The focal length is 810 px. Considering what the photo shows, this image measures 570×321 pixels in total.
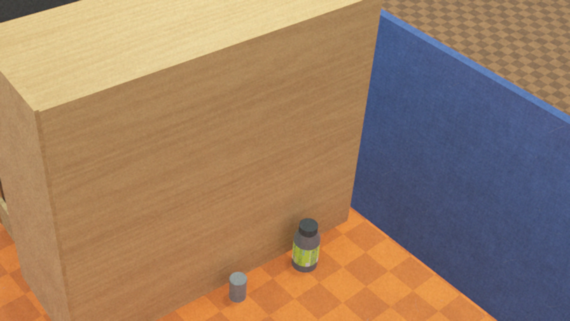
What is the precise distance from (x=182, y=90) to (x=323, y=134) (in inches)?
11.80

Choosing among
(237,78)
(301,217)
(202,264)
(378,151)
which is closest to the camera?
(237,78)

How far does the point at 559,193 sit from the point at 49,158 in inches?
36.25

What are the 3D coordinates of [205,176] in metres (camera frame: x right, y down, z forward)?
(-0.108, 0.022, 1.098)

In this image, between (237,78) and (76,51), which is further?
(237,78)

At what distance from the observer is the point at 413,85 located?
1.605m

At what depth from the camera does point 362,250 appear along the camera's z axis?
1.348 meters

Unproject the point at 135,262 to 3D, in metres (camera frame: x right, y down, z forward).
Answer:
(-0.205, 0.140, 1.107)

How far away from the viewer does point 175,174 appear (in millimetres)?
1056

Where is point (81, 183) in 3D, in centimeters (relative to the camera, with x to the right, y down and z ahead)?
(-24.3, 2.8, 96.2)

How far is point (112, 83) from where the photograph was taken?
913 millimetres

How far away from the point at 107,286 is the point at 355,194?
90.5cm

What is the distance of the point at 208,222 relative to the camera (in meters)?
1.158

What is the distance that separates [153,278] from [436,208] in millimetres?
752

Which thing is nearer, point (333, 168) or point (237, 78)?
point (237, 78)

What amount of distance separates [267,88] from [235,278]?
12.56 inches

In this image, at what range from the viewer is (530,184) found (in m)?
1.477

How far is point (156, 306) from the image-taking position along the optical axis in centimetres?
119.4

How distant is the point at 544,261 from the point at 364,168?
468mm

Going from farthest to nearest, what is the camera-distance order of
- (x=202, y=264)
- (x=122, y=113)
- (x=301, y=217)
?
1. (x=301, y=217)
2. (x=202, y=264)
3. (x=122, y=113)

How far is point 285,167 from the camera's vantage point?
120.1 cm

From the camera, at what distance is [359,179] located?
1865mm
